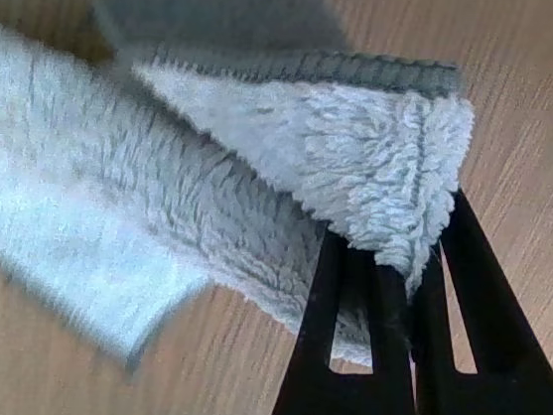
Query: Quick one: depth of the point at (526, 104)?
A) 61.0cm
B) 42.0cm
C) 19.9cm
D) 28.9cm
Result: D)
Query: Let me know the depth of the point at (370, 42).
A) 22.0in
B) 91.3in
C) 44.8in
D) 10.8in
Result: D)
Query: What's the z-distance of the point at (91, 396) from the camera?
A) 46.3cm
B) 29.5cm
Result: B)
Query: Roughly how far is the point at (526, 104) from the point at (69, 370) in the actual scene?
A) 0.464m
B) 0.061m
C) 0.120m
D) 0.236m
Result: D)
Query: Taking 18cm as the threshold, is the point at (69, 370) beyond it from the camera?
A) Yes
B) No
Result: A)
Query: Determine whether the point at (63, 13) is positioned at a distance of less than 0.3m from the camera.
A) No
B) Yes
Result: B)
